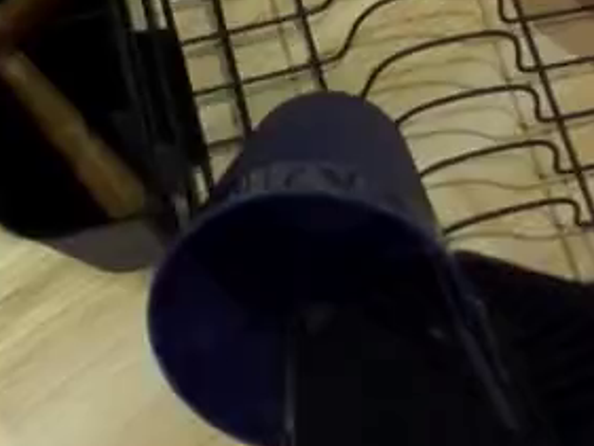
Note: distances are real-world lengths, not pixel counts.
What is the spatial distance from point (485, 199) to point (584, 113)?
70 mm

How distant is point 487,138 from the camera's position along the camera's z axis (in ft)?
1.281

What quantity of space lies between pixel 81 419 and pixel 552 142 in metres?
0.264

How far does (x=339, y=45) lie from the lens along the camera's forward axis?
0.396 metres

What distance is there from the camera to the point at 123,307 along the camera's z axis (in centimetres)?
35.4

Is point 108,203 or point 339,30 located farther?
point 339,30

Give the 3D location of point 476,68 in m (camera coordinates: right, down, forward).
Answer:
(0.092, -0.079, 0.400)

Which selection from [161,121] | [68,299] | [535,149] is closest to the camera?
[161,121]

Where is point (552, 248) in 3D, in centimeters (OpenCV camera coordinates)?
(12.5, 1.2, 38.0)

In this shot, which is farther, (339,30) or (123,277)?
(339,30)

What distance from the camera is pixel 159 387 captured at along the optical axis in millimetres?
347

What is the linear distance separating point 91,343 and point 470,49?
240 millimetres

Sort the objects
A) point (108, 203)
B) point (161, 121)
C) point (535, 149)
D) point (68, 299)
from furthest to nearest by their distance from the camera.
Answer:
point (535, 149), point (68, 299), point (161, 121), point (108, 203)

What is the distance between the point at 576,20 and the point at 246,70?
6.95 inches

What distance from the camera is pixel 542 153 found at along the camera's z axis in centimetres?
39.1

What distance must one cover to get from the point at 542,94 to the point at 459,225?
86 millimetres

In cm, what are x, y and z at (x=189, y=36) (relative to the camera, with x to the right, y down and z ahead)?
(-5.5, -9.4, 38.8)

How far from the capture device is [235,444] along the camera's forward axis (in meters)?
0.344

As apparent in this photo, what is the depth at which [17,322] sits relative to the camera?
34.8 cm

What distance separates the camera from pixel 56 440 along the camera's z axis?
337 mm

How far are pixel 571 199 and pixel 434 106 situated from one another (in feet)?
0.266

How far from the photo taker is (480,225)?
1.246 feet
